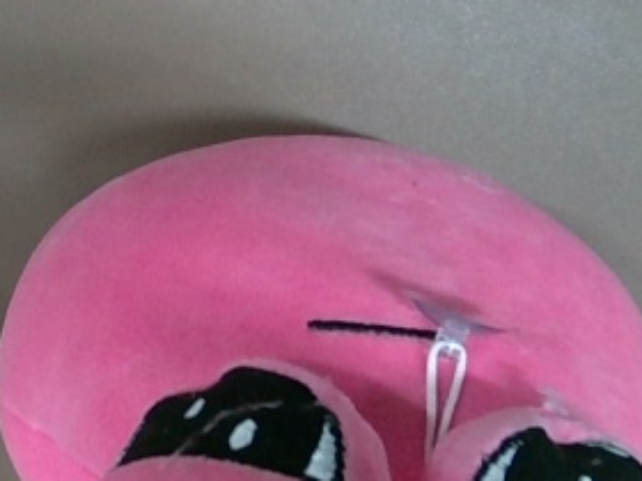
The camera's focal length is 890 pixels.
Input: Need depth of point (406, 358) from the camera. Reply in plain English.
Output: The range from the camera to point (406, 358) is 18.6 centimeters.
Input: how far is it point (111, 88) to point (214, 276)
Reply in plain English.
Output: The real-world distance between point (111, 88) and point (214, 276) is approximately 12.5 centimeters.
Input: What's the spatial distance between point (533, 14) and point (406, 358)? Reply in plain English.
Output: Straight-line distance, point (533, 14) to point (406, 358): 15.8 centimeters.
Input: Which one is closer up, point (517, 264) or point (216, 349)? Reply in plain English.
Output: Comparing point (517, 264) and point (216, 349), the smaller distance from the camera belongs to point (216, 349).
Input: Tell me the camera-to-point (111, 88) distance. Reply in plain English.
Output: Point (111, 88) is at a depth of 29.5 centimeters.
